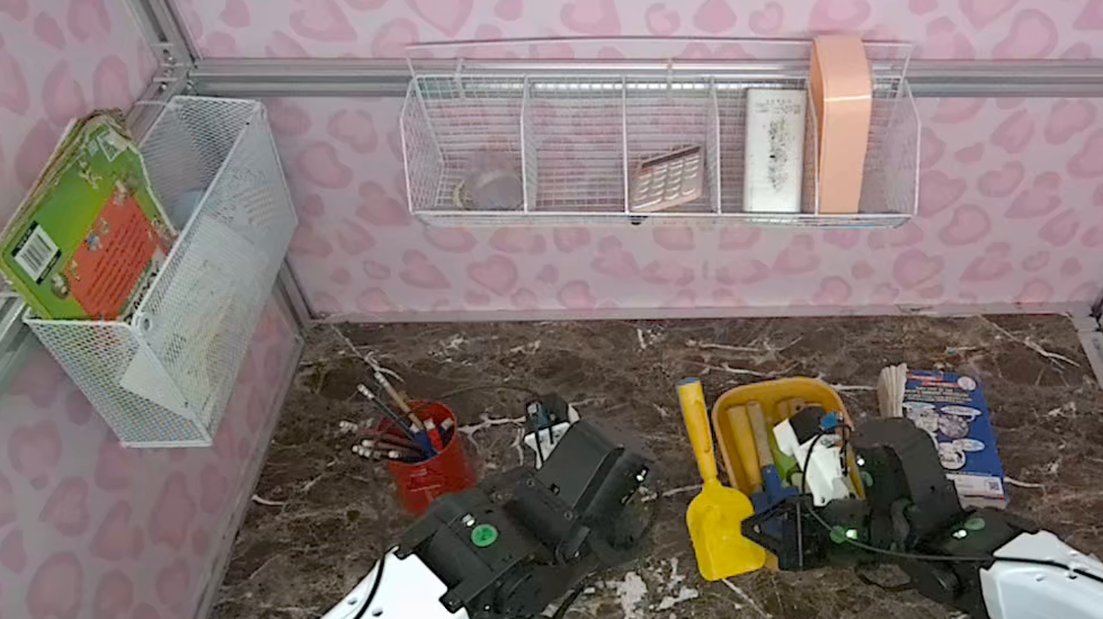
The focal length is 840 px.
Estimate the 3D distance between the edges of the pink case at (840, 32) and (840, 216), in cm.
18.7
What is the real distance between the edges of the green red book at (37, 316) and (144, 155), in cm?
18.4
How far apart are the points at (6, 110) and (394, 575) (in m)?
0.594
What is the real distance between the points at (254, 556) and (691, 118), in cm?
74.2
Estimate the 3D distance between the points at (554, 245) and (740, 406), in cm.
35.9
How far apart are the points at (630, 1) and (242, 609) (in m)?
0.805
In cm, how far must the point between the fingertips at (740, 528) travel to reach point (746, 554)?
2.7
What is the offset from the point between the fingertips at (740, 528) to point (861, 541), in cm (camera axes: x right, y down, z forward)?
9.5, -0.7, -10.9
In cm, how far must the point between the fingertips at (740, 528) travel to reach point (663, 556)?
17.0
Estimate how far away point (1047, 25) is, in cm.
95.6
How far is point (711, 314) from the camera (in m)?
1.244
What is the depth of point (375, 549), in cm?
99.5
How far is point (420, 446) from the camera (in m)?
0.990
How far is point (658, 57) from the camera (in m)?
0.967
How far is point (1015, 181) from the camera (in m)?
1.111
